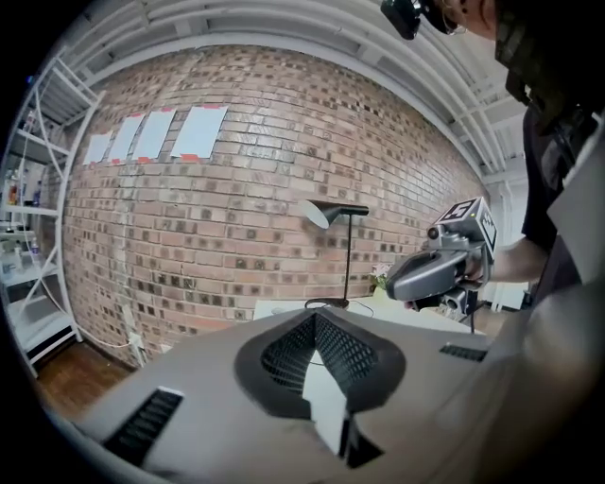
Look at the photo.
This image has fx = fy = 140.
point (394, 130) distance from lens (meters)	0.776
point (275, 206) camera range (meters)	0.587
estimated 3D distance, point (275, 206) to point (358, 120) (meters)	0.728
lens-to-point (327, 115) distance (meters)	0.635
nearest pick (point (247, 146), point (358, 120))	point (247, 146)
straight-line distance point (331, 144) to point (247, 146) (meters)	0.407
farther of point (423, 201) and point (331, 144)	point (423, 201)
point (327, 115) to point (394, 130) straight line (meters)	0.523
